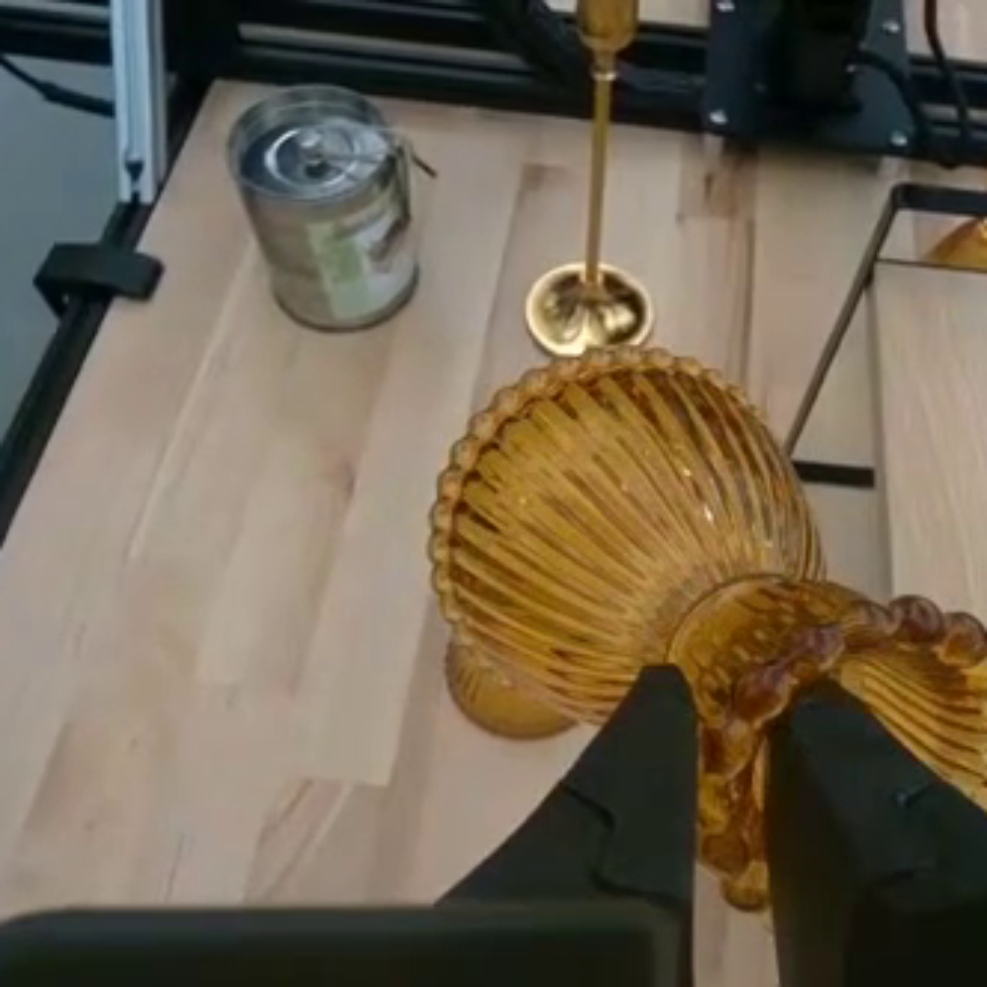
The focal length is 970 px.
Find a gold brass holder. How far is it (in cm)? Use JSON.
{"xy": [584, 322], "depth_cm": 51.1}
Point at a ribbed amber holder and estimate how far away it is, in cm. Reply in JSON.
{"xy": [622, 536], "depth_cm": 14.5}
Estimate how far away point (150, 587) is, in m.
0.431
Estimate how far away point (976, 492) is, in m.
0.304
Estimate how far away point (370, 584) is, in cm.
43.7
